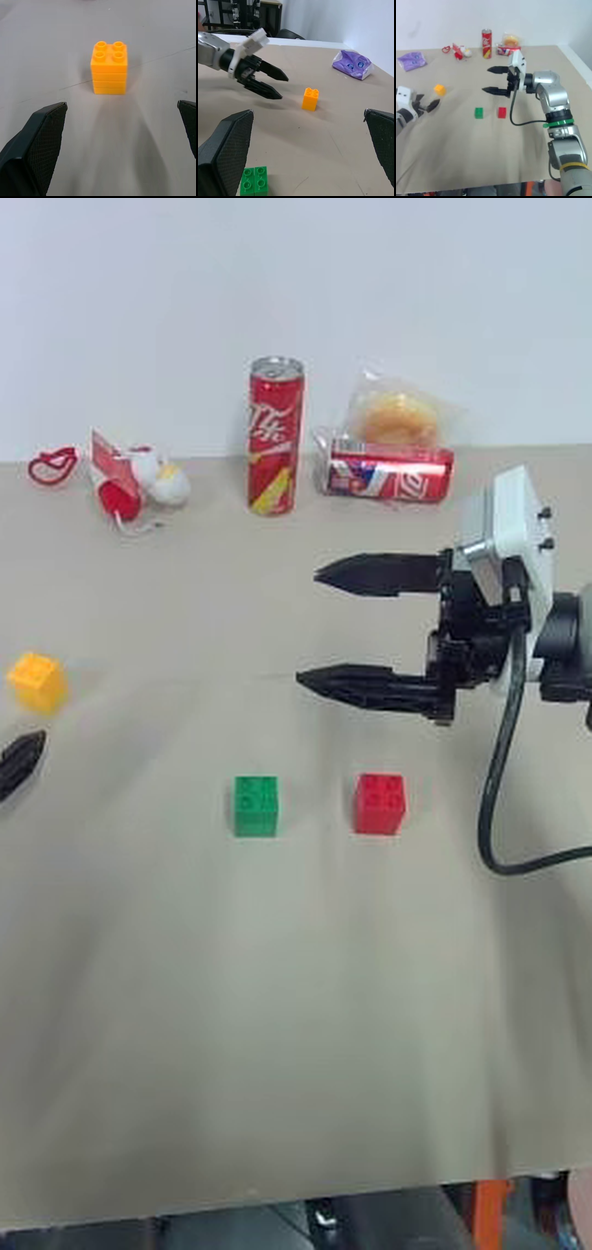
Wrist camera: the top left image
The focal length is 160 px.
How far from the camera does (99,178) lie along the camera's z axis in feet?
0.388

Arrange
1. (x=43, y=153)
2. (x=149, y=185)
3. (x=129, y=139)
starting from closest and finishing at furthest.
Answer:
1. (x=43, y=153)
2. (x=149, y=185)
3. (x=129, y=139)

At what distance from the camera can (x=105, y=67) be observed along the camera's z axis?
0.461 ft

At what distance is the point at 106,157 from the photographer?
0.128m

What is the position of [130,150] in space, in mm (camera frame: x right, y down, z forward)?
(27, 43, 130)

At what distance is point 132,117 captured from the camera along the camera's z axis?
0.151m

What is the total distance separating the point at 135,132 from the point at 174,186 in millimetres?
49

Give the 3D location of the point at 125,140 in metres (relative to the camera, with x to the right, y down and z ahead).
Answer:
(0.024, 0.036, 0.137)

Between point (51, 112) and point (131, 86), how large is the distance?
118mm

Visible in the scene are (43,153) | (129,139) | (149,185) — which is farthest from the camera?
(129,139)

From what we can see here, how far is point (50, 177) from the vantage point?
7.2 centimetres

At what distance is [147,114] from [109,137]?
0.043 metres

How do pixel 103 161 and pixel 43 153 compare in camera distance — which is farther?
pixel 103 161

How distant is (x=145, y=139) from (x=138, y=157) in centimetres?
1.7

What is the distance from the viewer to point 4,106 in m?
0.175

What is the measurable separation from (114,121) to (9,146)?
0.332 ft

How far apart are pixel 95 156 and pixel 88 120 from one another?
0.035 metres

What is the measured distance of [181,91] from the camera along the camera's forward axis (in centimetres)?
16.6

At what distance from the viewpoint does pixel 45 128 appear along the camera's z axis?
2.74 inches

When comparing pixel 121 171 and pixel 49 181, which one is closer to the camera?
pixel 49 181

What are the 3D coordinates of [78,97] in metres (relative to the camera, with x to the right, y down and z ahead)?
(-0.020, -0.001, 0.174)

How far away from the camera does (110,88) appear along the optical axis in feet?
0.530

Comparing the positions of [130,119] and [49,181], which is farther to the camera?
[130,119]
